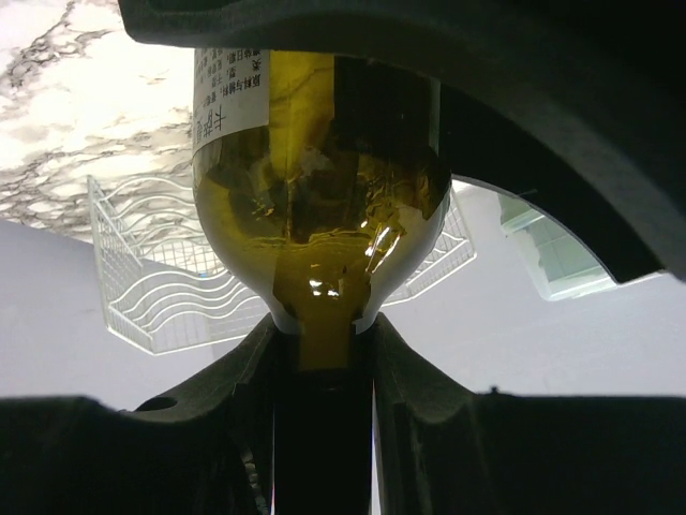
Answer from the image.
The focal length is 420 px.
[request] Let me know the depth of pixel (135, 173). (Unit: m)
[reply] about 0.410 m
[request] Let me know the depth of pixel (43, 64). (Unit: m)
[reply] about 0.270 m
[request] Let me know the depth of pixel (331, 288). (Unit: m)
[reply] about 0.104 m
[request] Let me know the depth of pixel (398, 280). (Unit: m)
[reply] about 0.114 m
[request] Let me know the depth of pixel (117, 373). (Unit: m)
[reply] about 0.562 m
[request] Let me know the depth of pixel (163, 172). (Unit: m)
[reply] about 0.422 m
